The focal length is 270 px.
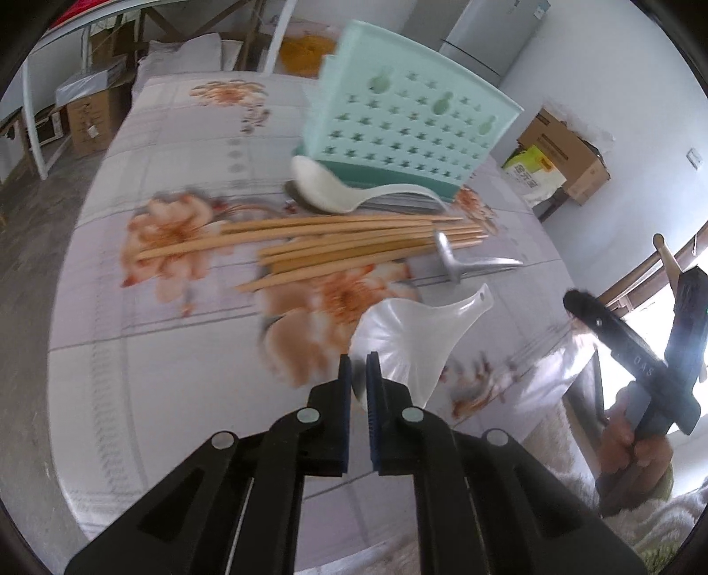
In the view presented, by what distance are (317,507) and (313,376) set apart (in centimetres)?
7.0

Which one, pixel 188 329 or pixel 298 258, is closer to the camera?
pixel 188 329

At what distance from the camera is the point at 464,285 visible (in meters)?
0.22

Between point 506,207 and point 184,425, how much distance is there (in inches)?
18.30

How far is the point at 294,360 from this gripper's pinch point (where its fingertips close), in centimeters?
3.2

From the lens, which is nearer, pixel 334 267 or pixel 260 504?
pixel 260 504

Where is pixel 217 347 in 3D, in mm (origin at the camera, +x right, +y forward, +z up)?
(-70, 126, -25)

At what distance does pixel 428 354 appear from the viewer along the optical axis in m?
0.16

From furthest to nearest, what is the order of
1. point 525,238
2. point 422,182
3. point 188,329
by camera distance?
1. point 525,238
2. point 422,182
3. point 188,329

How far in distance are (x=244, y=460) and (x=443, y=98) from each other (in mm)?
250

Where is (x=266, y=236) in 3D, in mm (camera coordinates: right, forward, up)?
(-58, 170, 41)

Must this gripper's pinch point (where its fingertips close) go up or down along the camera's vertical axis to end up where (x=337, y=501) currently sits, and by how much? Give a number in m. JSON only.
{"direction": "down", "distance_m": 0.065}

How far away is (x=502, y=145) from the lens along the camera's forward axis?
150.8 centimetres

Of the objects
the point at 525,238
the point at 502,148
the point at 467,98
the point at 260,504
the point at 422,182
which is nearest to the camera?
the point at 260,504

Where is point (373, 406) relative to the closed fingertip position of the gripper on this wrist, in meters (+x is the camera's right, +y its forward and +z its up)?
(0.006, -0.047, 0.000)

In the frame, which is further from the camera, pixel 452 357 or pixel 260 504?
pixel 452 357

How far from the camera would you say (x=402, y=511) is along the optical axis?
0.11 metres

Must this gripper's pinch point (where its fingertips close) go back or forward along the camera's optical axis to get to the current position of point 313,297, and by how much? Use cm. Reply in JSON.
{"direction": "forward", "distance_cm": 3.2}

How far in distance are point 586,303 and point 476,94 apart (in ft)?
0.62

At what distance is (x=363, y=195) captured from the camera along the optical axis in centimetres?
21.3

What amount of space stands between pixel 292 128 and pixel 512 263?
0.30m

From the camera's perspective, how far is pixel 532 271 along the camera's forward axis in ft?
0.96

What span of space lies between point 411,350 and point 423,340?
0.01 m

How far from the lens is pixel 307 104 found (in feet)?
1.01

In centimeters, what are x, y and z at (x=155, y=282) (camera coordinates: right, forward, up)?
(-11.6, 12.8, 0.9)

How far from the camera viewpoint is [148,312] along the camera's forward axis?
0.12 metres

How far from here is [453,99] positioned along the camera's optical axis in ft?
0.55
